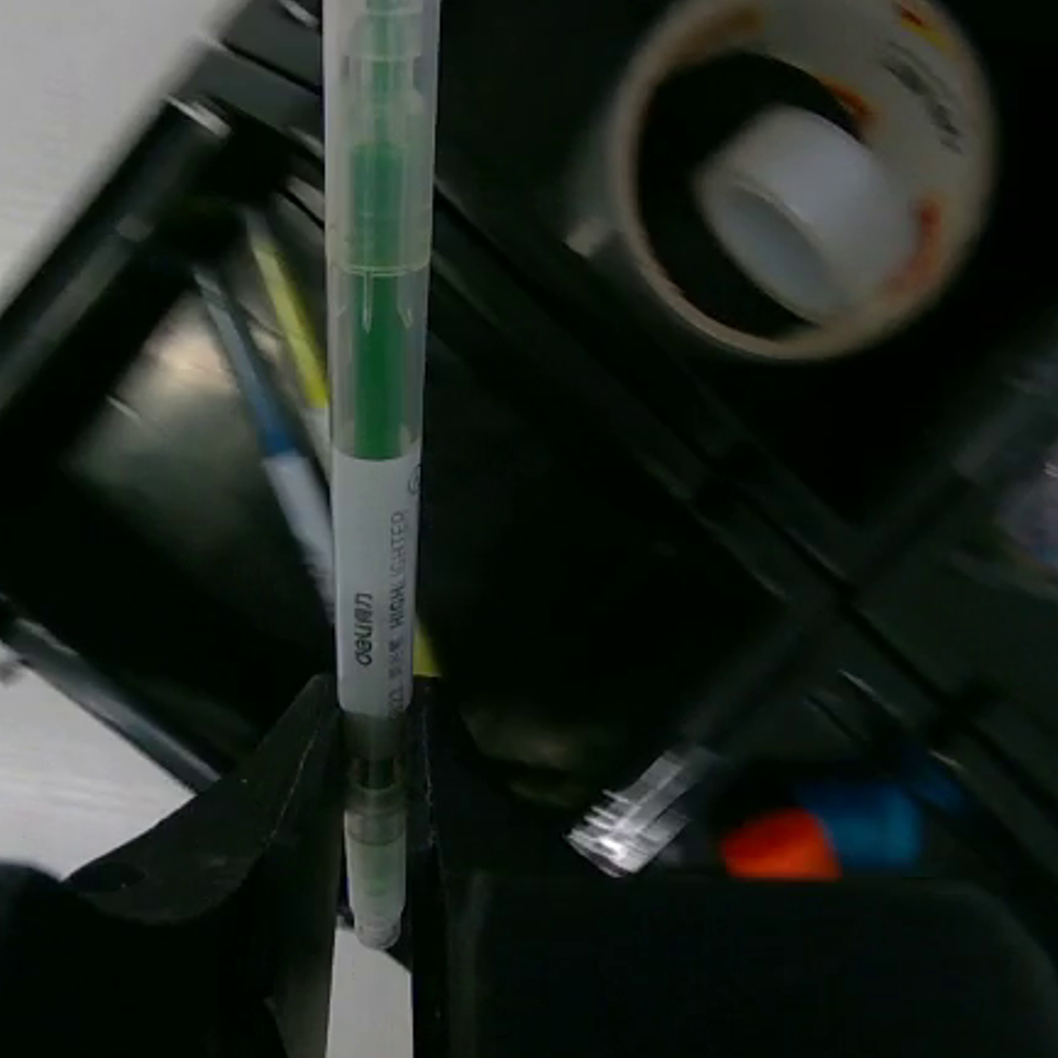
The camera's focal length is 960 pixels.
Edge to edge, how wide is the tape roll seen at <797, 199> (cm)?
Best guess: 4.7 centimetres.
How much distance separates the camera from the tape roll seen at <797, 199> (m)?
Close to 0.208 metres.
